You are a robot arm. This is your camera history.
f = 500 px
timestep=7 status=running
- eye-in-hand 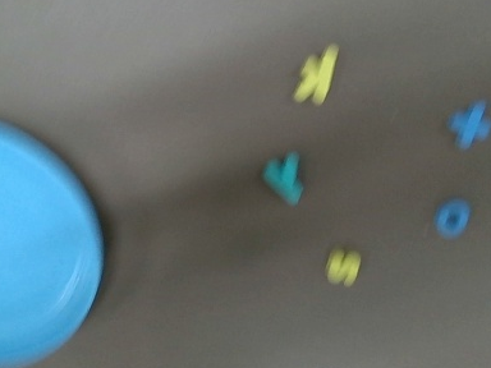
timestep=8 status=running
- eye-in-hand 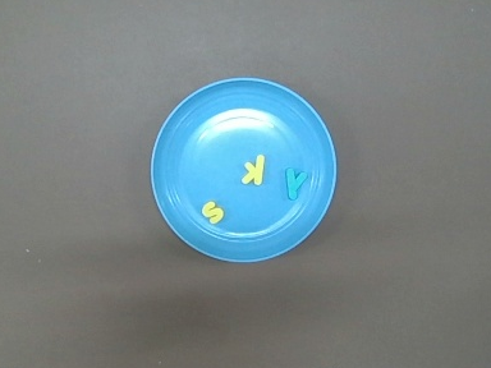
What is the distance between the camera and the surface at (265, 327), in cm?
About 57.5 centimetres.

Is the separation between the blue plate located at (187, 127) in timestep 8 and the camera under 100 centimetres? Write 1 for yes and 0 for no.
1

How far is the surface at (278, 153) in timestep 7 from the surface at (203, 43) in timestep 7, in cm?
About 9.6 centimetres.

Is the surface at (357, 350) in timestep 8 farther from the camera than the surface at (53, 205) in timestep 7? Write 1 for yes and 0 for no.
1

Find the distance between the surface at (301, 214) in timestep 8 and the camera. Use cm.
About 55.2 centimetres.

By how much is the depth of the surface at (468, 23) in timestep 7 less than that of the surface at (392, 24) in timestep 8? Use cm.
18.9 centimetres.

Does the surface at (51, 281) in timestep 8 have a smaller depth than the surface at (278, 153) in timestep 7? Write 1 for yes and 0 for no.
0

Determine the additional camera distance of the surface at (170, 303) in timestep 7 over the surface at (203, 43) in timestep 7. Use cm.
About 5.8 centimetres.

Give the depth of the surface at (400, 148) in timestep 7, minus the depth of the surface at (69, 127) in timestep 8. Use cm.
-15.2 centimetres.

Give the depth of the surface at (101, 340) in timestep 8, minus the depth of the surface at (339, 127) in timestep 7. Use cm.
19.0 centimetres.

